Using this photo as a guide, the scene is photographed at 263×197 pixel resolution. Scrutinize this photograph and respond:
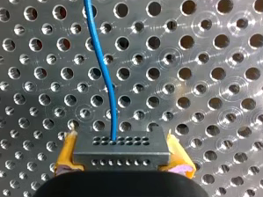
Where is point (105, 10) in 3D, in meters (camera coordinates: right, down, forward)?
(-0.017, -0.055, 0.166)

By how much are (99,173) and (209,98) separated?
0.11 metres

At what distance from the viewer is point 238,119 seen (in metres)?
0.18

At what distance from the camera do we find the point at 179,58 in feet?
0.56

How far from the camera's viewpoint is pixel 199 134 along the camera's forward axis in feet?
0.62

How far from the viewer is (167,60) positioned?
174 millimetres

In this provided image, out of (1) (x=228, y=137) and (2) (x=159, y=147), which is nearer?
(2) (x=159, y=147)

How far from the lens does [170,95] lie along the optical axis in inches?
7.11

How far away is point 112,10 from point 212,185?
0.14 meters

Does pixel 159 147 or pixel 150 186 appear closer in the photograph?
pixel 150 186

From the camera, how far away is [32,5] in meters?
0.17

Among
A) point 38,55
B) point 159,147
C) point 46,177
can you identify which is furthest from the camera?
point 46,177

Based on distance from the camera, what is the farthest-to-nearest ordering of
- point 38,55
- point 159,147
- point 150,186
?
1. point 38,55
2. point 159,147
3. point 150,186

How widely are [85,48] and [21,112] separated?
74mm

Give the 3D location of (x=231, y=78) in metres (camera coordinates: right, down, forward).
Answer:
(0.063, -0.012, 0.172)

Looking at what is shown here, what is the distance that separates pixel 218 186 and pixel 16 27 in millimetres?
185

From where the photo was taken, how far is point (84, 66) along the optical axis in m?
0.18

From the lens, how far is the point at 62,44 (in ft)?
0.59

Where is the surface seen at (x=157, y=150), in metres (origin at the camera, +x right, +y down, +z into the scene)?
(0.011, 0.024, 0.120)

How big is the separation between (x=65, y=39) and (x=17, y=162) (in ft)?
0.37

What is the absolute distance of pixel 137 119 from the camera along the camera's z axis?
0.19 meters

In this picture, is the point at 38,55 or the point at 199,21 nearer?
the point at 199,21
